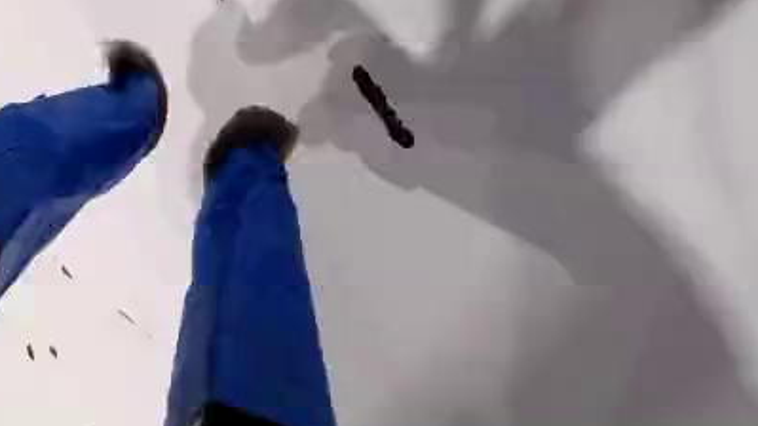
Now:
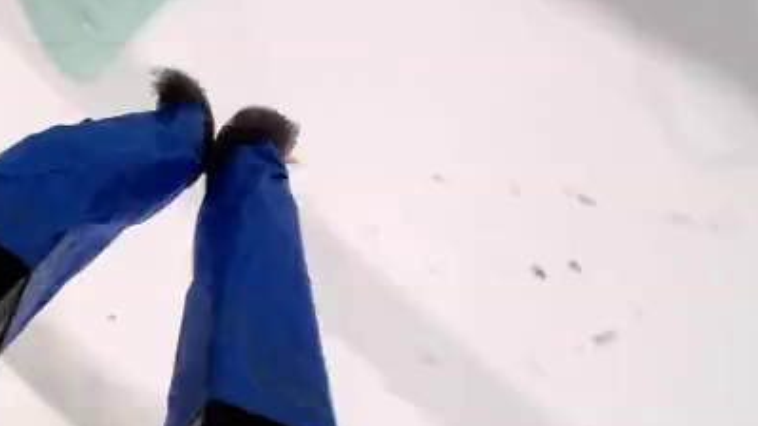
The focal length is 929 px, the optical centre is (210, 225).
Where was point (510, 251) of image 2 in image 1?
[26, 374]
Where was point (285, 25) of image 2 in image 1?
out of view
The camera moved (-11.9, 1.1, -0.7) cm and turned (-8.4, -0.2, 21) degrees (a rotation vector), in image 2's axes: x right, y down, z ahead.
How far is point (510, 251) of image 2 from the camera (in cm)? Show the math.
Match in image 1: (26, 374)
Lens distortion: small
With the camera's turn undone = (26, 374) rotated by (8.4, 0.2, -21) degrees = (72, 294)
Shift in x = 72 - 510 = -438 px
Pixels from centre = 72 - 210 = -138 px
Depth = (focal length × move right - pixels from centre × move ahead) / shift = (929 × (-11.9) - (-138) × (-0.7)) / (-438) = (-11055.1 - 96.6) / (-438) = -11151.7 / (-438) = 25.5 cm
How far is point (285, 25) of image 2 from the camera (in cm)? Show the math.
Match in image 1: out of view, so can't triangulate
Depth ≈ 25.4 cm
